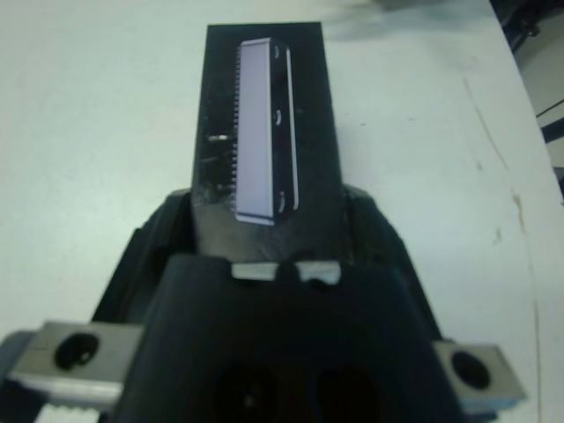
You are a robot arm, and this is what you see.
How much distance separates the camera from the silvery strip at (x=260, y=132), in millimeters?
101 mm
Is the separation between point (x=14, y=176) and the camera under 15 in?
Yes
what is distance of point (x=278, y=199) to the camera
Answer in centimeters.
9.2 cm
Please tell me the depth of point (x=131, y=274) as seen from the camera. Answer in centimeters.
7.2 cm
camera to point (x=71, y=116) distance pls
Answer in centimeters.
17.9 cm
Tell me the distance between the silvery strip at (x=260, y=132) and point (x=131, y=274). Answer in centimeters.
6.6 cm
